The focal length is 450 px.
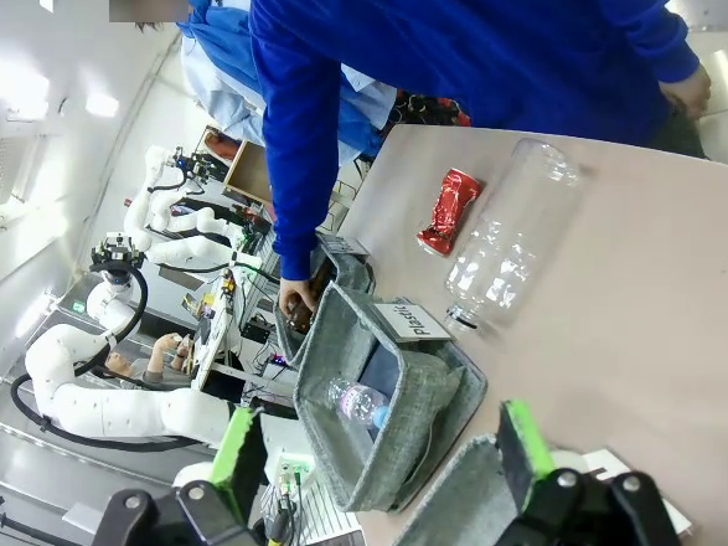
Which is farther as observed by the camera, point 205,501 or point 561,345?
point 561,345

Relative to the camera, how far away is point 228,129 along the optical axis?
4.525 ft

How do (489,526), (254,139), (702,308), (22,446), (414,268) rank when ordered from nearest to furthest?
(702,308), (489,526), (414,268), (254,139), (22,446)

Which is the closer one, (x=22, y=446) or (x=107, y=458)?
(x=22, y=446)

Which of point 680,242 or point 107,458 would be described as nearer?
point 680,242

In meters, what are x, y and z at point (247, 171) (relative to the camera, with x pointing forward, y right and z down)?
(2.499, -0.673, -0.585)

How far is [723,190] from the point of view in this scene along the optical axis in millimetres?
296

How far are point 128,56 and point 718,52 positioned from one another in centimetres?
448.7

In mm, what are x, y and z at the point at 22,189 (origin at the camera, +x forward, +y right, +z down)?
(2563, -2477, -624)

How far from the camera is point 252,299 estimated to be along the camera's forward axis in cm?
262.5

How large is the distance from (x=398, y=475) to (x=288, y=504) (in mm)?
682

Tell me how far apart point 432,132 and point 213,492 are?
835mm

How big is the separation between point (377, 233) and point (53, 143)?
3.227 metres

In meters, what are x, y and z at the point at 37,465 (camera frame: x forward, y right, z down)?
(2.714, -2.656, 1.534)

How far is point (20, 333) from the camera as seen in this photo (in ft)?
10.990

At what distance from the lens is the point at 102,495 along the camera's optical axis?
294.4cm

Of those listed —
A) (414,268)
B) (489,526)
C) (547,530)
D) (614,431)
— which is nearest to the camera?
(547,530)

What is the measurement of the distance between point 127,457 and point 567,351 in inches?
162.69

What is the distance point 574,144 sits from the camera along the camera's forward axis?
0.487m

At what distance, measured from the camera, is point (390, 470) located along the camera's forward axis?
466 mm

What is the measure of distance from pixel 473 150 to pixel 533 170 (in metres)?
0.174

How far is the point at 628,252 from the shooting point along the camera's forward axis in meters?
0.375

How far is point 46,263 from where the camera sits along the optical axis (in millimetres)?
3589
